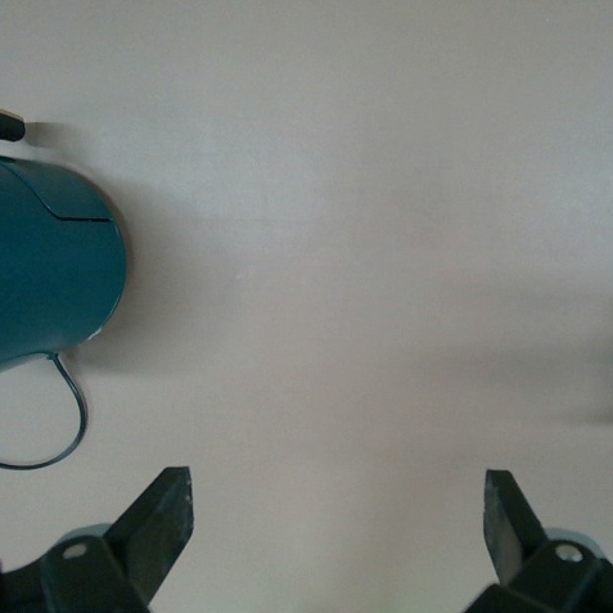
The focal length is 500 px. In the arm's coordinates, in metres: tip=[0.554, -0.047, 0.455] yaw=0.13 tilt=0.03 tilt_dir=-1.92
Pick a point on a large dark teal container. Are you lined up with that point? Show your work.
Large dark teal container: pixel (37, 238)
Spot straight below the gripper: (365, 322)
Offset right in the image ≈ -0.296 m
Offset up in the image ≈ 0.103 m
Image right, in the arm's axes = (cos(yaw), sin(yaw)) = (cos(0.13), sin(0.13)) = (0.992, 0.130)
Image up, in the arm's axes = (-sin(yaw), cos(yaw)) = (-0.130, 0.992)
Move = offset right * image right + offset up * image up = -0.296 * (0.992, 0.130) + 0.103 * (-0.130, 0.992) = (-0.307, 0.064) m
Target = tip + move = (0.554, -0.047) + (-0.307, 0.064) = (0.247, 0.017) m
Length of the move = sqrt((-0.307)^2 + 0.064^2) = 0.314 m
Lined up (within 0.02 m)? 0.314 >= 0.02, so no
